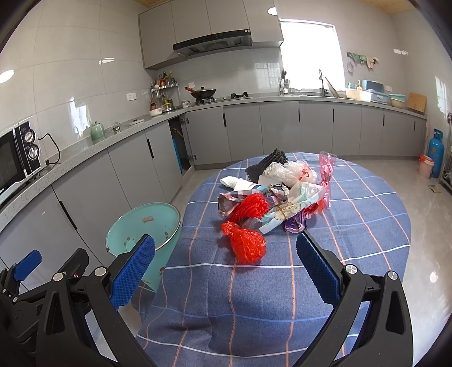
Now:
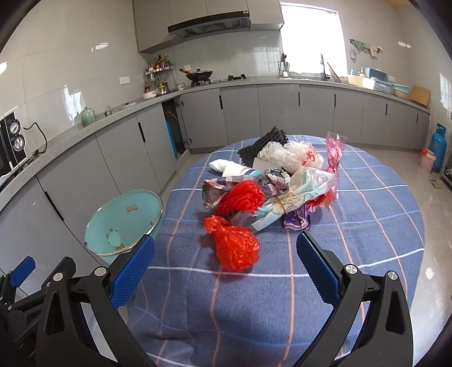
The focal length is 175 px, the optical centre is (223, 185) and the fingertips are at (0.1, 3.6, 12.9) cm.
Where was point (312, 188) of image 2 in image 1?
[306, 198]
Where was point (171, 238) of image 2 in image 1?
[192, 242]
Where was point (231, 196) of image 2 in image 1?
[242, 206]
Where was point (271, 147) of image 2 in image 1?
[274, 167]
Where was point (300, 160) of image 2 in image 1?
[297, 176]
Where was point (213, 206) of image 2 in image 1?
[228, 215]
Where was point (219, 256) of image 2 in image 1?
[235, 251]
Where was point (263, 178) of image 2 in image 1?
[267, 191]
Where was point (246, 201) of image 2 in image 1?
[254, 209]
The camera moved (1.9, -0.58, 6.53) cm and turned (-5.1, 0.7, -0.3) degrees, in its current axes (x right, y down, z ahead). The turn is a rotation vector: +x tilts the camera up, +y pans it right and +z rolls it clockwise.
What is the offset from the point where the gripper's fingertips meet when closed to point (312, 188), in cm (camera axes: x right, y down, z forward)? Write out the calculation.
Match in image 1: (306, 198)
Lens distortion: small
With the camera's turn undone = (306, 198) rotated by (5.1, -0.7, 0.3) degrees = (303, 183)
Disparity in x = 303 - 312 = -9 px, too small to triangulate
Depth by eye ~ 22.3 cm
Right of the camera ~ 12.5 cm
Down from the camera ~ 0.4 cm
From the fingertips = (right, down, depth) - fingertips = (12.5, 0.4, 22.3) - (0.1, 3.6, 12.9) = (12.4, -3.2, 9.4) cm
If I closed now, would that point be between the fingertips? no
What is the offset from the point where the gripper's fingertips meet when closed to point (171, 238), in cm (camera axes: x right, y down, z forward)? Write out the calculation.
Match in image 1: (192, 242)
Lens distortion: too large to triangulate
Depth by eye ~ 26.4 cm
Right of the camera ~ -8.4 cm
Down from the camera ~ 8.6 cm
From the fingertips = (right, down, depth) - fingertips = (-8.4, 8.6, 26.4) - (0.1, 3.6, 12.9) = (-8.5, 5.0, 13.5) cm
If I closed now, would that point be between the fingertips? no
